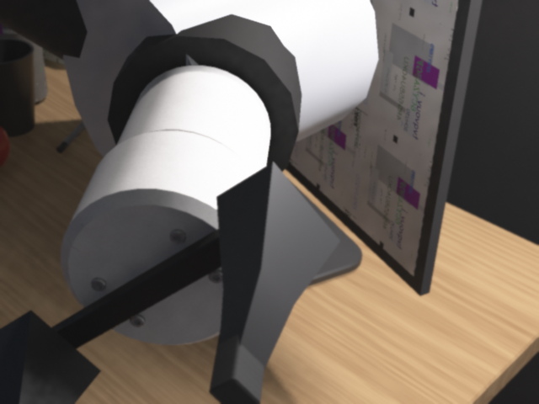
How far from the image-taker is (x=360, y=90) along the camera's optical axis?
40.8 centimetres

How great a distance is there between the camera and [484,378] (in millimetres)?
637

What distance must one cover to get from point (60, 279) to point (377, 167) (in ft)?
1.103

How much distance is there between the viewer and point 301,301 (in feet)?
2.325

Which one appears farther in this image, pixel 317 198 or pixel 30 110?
pixel 30 110

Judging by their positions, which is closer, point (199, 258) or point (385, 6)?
point (199, 258)

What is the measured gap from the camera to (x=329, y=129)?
0.583 meters

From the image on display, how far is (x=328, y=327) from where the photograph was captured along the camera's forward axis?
0.682 m

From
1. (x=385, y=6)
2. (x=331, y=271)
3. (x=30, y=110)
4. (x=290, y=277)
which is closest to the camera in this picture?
(x=290, y=277)

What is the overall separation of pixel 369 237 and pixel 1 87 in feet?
1.698

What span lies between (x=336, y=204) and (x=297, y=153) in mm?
61

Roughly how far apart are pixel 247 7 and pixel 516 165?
0.827 meters

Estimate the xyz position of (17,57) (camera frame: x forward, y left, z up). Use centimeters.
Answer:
(94.6, 29.9, 17.1)

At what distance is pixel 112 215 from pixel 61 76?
0.891 m

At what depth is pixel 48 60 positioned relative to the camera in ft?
3.697

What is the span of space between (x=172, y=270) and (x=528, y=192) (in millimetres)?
938

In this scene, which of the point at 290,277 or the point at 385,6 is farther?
the point at 385,6

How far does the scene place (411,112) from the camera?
49.0 cm

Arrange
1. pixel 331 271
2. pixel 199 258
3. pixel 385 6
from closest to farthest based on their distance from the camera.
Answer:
pixel 199 258 < pixel 385 6 < pixel 331 271

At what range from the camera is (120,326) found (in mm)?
268

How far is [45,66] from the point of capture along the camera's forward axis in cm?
111.0

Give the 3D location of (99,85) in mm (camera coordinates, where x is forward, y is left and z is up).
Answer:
(379, 81, 55)

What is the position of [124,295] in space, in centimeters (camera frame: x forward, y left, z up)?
(25.2, 4.6, -3.0)
